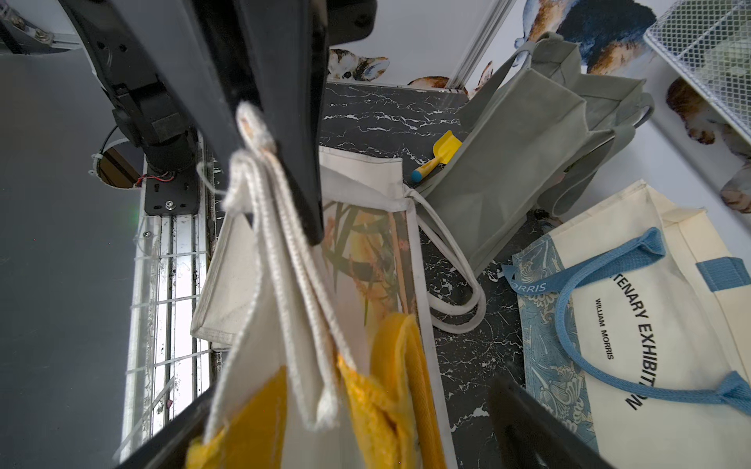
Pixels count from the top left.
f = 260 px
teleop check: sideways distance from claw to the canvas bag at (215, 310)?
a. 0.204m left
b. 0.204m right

a.

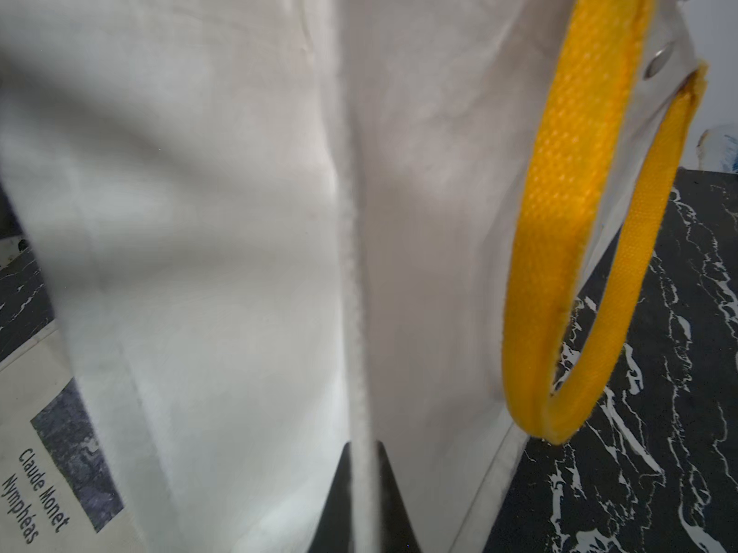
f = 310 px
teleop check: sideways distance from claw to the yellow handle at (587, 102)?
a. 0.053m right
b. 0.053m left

a.

